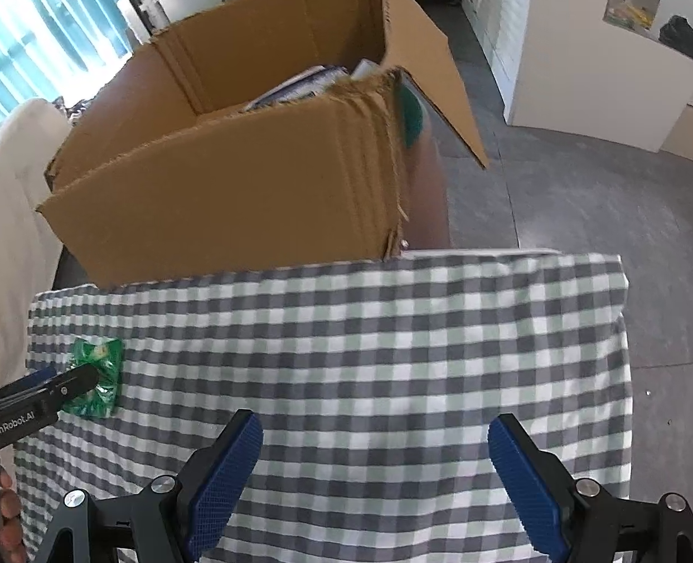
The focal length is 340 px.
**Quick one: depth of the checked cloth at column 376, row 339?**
Approx. 21.9 cm

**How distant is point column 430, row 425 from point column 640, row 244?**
Approx. 118.4 cm

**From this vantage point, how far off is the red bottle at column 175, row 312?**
No red bottle in view

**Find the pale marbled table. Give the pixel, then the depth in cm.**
Pale marbled table not found

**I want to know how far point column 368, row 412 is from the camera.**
Approx. 20.0 cm

